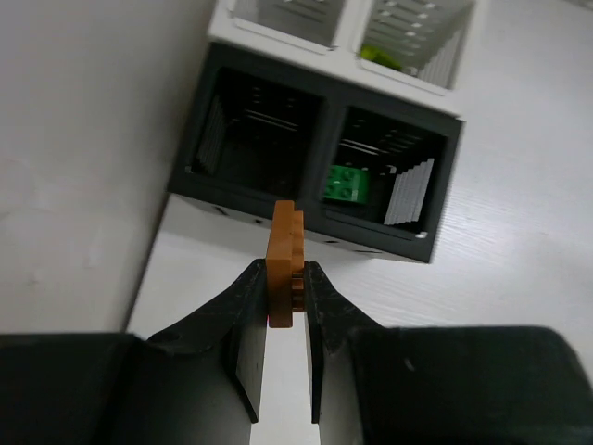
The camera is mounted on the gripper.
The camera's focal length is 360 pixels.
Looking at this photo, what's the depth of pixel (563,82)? 16.3 inches
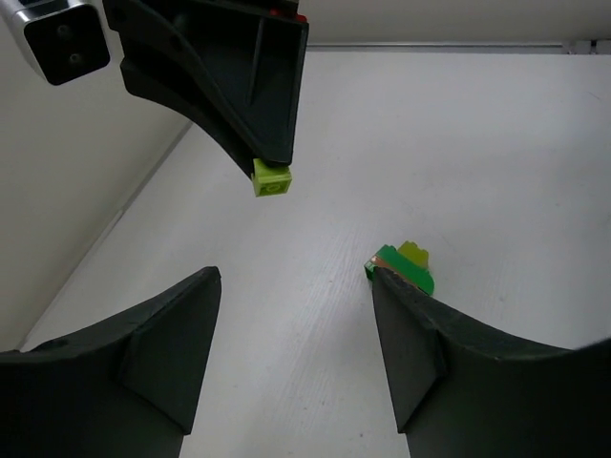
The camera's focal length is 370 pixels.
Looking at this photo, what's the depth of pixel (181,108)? 8.4 inches
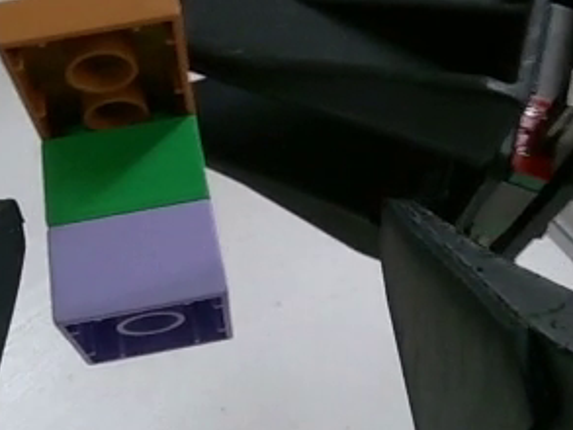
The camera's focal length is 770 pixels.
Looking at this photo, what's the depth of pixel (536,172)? 6.0 inches
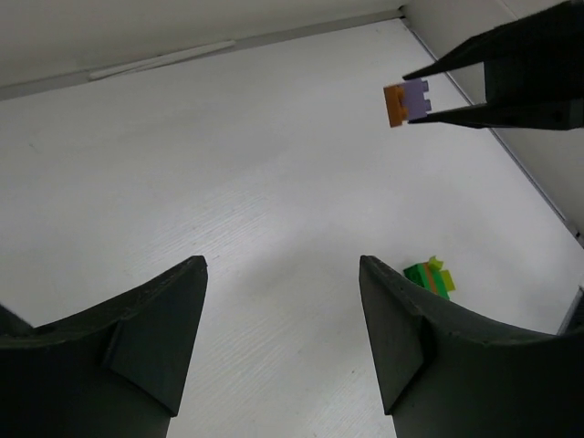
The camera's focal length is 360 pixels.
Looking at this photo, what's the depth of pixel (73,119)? 16.3 inches
